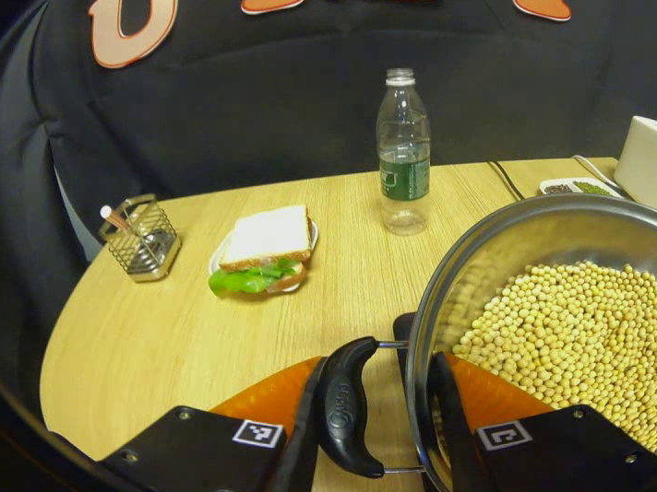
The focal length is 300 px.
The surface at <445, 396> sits 0.093 meters from the camera.
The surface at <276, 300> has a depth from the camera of 0.313 meters.
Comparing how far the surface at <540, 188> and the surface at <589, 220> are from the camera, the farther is the surface at <540, 188>.
